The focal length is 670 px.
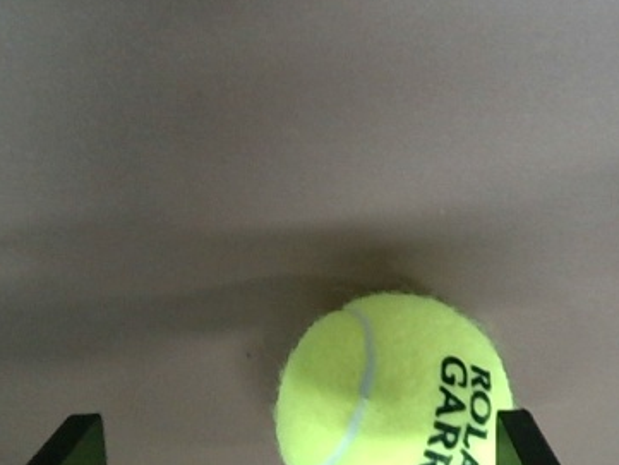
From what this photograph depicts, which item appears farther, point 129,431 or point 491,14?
point 129,431

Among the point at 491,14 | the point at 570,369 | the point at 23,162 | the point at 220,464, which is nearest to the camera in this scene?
the point at 491,14

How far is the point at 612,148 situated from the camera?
0.19 m

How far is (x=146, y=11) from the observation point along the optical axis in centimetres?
17.1

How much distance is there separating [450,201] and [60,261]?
120 millimetres

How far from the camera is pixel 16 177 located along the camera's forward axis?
0.19 m

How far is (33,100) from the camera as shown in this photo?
7.18 inches

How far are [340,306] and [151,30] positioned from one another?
102 mm

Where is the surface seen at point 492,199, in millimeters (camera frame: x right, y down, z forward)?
(55, -10, 197)

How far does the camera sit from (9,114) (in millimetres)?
185

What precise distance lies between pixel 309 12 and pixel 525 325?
12.5cm

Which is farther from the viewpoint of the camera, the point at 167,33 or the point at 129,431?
the point at 129,431

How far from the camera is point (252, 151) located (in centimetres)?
19.0

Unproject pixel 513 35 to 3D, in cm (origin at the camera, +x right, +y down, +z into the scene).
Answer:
(5.5, -5.3, 17.2)

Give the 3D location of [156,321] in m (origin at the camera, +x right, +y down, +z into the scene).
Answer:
(-0.049, 0.028, 0.220)

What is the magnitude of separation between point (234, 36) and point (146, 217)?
61mm

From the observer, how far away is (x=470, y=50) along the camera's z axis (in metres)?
0.17

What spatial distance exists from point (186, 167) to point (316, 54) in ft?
0.17

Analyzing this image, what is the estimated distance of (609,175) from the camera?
193mm

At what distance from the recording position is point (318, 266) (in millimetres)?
210

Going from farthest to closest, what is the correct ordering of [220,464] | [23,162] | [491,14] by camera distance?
[220,464]
[23,162]
[491,14]

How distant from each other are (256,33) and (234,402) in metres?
0.13
